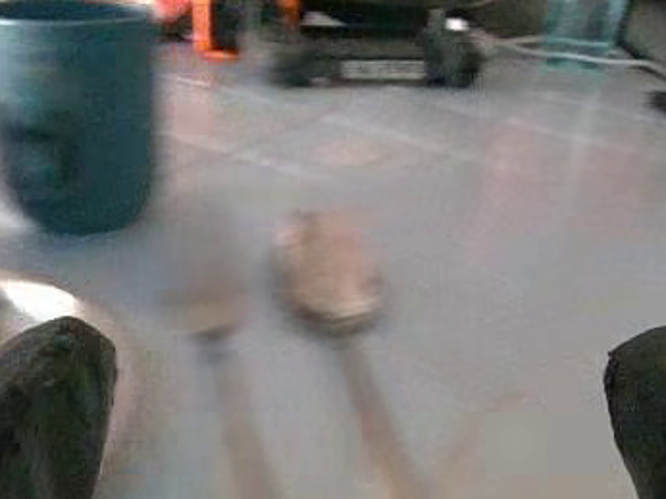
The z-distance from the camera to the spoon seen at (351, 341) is 28.2 centimetres.
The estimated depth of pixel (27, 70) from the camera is 29.9 centimetres.
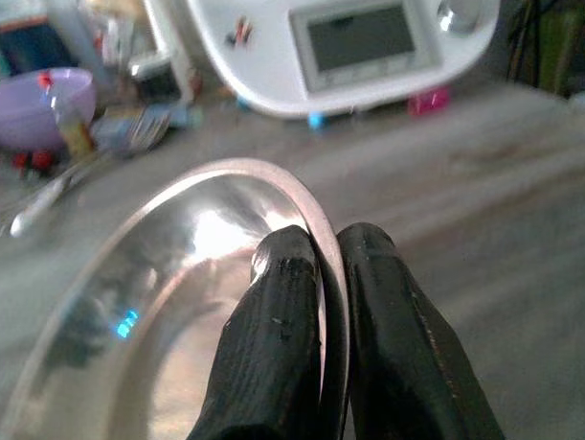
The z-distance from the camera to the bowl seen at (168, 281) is 17.6 centimetres.
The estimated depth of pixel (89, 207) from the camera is 31.9 centimetres.
